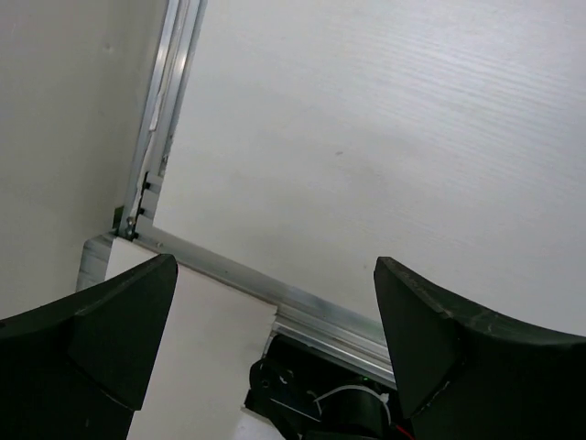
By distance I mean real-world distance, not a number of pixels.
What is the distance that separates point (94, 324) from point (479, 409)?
0.089 meters

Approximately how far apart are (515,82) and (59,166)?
1.261ft

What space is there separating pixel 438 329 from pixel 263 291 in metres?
0.290

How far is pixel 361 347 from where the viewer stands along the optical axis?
35.2cm

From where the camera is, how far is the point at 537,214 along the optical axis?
0.287 meters

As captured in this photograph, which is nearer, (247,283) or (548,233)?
(548,233)

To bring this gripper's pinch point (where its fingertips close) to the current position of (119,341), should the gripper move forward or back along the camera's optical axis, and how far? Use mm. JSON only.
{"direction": "back", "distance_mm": 46}

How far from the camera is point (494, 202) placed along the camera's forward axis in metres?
0.293

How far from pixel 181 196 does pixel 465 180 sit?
0.853 ft

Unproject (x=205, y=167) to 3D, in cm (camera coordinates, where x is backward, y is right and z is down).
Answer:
(-34.6, -7.7, -5.4)

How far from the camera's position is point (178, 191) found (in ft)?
1.175

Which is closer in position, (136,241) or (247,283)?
(247,283)

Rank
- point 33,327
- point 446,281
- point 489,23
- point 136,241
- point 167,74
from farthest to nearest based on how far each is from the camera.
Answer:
1. point 136,241
2. point 167,74
3. point 446,281
4. point 489,23
5. point 33,327

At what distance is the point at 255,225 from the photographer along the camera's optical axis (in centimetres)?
34.6

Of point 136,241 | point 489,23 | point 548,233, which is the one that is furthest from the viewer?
point 136,241

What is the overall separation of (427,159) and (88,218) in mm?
339

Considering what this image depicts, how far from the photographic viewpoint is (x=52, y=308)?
3.55 inches

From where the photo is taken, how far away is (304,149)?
321 millimetres

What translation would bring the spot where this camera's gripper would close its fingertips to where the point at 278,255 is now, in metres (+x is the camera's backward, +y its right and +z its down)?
(-0.198, -0.002, 0.014)

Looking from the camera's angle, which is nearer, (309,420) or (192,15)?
(192,15)

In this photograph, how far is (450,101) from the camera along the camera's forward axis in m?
0.285

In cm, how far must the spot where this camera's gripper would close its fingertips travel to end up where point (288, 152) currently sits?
19.3

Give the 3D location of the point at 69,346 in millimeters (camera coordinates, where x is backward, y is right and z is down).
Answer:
(-81, -49, 28)

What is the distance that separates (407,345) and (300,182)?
9.20 inches

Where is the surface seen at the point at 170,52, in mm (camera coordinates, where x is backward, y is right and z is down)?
(-343, -111, -164)

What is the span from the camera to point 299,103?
1.026 feet

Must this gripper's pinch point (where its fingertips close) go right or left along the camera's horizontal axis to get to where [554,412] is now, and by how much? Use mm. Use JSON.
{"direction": "right", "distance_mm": 45}
